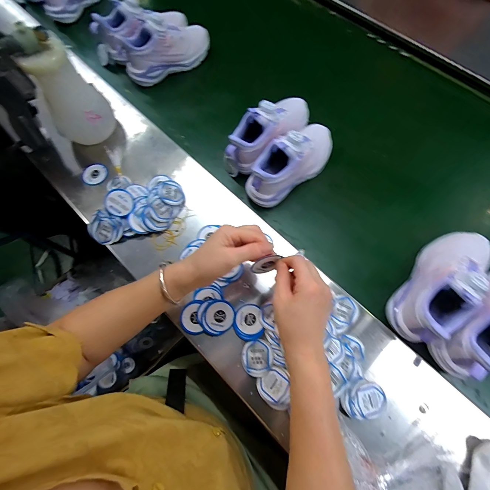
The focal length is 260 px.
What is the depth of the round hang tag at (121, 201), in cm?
47.6
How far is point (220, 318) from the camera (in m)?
0.42
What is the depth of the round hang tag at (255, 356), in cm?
40.9
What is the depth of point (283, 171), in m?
0.46
